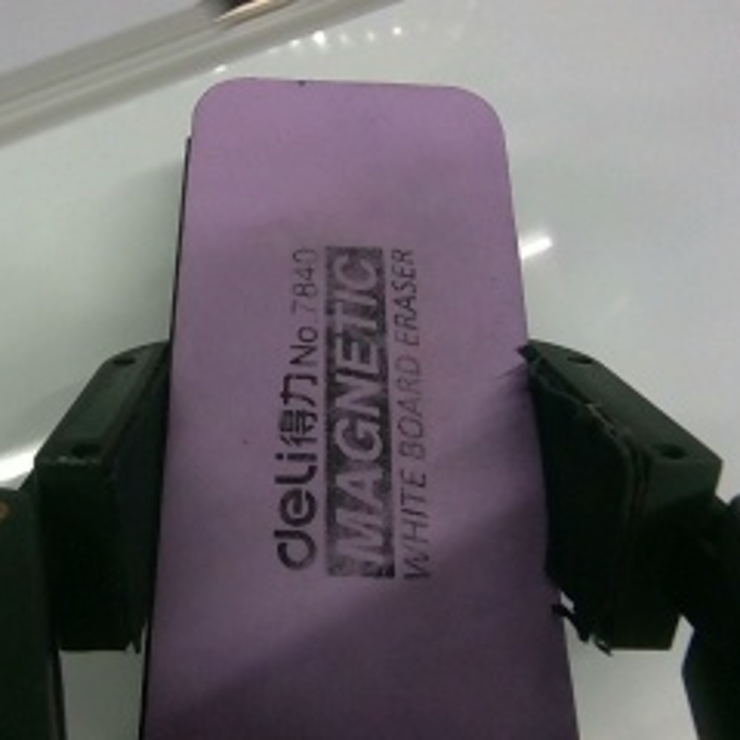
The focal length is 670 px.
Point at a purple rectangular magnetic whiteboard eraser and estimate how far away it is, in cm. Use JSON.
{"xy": [356, 624], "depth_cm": 7.5}
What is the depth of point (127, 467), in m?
0.068
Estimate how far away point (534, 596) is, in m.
0.077
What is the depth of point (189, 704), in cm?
7.2
